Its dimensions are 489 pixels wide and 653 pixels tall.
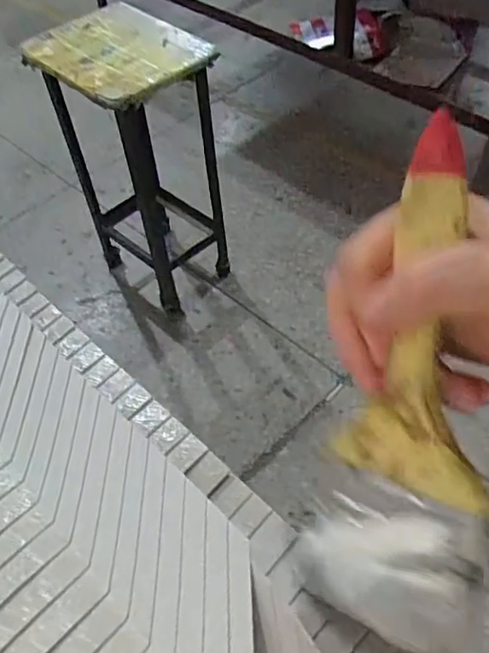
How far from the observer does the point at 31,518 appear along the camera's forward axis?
0.287 meters

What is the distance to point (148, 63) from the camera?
0.994 metres

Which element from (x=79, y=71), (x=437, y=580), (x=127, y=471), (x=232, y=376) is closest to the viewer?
(x=437, y=580)

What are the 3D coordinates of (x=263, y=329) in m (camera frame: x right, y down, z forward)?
(0.043, 0.006, 1.341)

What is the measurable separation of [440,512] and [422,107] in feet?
5.344

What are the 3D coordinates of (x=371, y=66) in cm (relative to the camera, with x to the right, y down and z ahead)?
(47.3, -96.8, 217.7)

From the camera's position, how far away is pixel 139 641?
0.799 ft

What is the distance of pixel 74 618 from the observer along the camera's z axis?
253 mm

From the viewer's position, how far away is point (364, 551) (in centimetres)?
23.2

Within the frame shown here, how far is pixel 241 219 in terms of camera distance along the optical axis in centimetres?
160.6

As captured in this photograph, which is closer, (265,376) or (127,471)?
(127,471)

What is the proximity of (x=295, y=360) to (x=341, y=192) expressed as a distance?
22.62 inches

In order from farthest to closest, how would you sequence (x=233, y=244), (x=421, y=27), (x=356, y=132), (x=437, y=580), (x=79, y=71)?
(x=421, y=27) > (x=356, y=132) > (x=233, y=244) > (x=79, y=71) > (x=437, y=580)

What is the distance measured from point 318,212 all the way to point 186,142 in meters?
0.571

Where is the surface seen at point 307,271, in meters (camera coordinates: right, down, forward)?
(0.157, -0.136, 1.455)

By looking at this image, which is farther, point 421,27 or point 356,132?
point 421,27

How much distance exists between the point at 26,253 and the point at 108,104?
69.7 centimetres

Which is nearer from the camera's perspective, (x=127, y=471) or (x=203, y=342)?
(x=127, y=471)

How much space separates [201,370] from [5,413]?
36.89 inches

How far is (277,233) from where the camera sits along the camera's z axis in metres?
1.561

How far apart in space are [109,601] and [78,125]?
1.491 m

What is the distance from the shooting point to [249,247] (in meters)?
1.510

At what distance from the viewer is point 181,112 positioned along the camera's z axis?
76.21 inches
